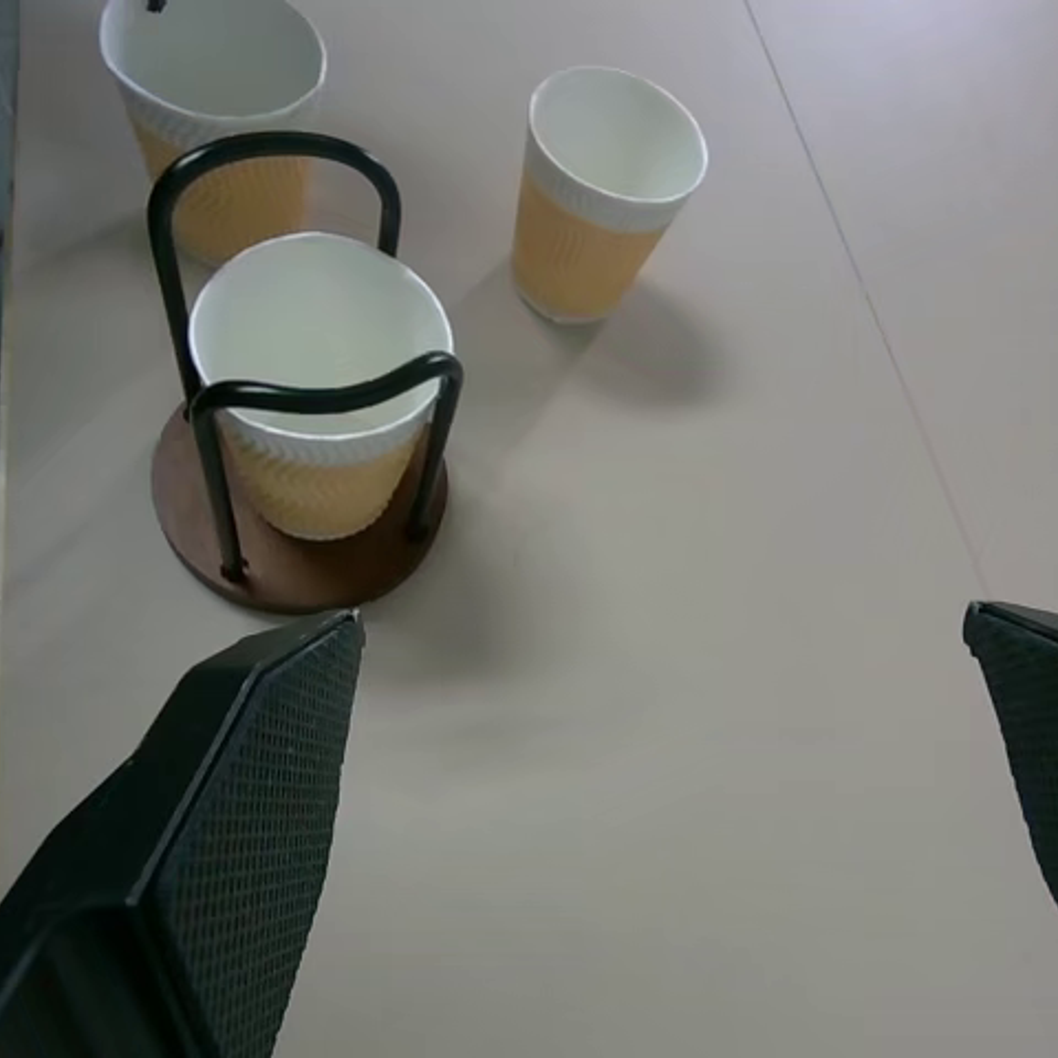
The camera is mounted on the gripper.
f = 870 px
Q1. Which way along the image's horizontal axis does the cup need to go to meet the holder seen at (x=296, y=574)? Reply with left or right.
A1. left

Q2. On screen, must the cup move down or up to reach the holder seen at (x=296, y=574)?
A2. down

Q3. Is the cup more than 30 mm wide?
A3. yes

